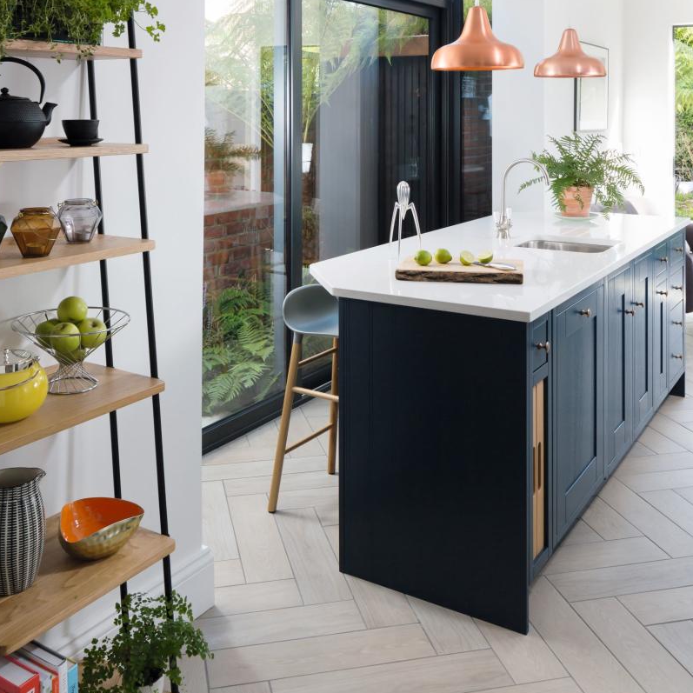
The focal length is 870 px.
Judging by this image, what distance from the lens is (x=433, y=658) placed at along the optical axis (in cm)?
242

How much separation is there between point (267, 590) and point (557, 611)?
0.89 metres

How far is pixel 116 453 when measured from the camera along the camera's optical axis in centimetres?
214

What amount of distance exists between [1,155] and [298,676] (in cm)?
153

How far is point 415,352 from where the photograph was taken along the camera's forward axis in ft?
8.43

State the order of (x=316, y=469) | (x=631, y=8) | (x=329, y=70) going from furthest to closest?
(x=631, y=8) → (x=329, y=70) → (x=316, y=469)

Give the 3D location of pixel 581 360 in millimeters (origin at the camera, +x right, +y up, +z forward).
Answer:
(778, -46, 2906)

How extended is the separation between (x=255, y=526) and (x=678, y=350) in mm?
2482

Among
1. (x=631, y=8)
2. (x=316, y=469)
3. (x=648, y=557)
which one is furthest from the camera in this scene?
(x=631, y=8)

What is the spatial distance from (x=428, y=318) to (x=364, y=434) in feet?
1.44

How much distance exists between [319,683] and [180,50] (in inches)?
67.0

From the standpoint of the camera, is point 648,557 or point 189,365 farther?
point 648,557

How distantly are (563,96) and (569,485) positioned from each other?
3.61 meters

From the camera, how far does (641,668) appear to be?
2359 mm

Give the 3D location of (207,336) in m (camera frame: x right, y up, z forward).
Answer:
(-0.61, 0.04, 3.86)

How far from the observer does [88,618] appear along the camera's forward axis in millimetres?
2230

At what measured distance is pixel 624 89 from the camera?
7.18m

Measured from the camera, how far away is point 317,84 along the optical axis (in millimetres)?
4347

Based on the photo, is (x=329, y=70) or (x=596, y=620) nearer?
(x=596, y=620)

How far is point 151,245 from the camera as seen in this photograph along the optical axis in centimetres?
188

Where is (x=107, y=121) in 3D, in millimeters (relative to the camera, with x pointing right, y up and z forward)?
(-576, 543, 2093)

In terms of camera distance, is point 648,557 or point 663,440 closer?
point 648,557

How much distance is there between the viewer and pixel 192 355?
2.49 metres
